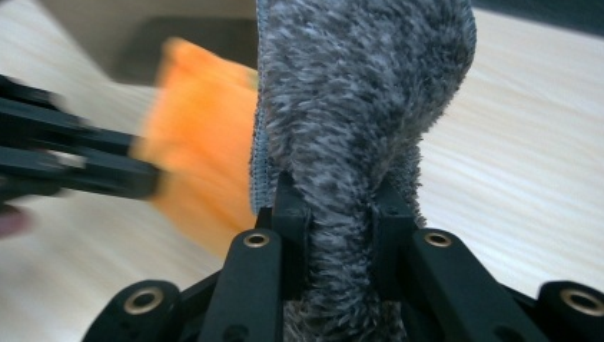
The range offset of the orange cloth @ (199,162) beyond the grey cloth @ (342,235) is 0.073 metres.
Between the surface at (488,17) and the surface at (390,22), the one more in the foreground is the surface at (390,22).
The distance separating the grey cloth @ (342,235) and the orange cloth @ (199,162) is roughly 0.096 metres.
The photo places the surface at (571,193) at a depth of 0.243 metres.
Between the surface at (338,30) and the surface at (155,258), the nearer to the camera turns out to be the surface at (338,30).
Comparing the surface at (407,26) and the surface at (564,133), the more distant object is the surface at (564,133).
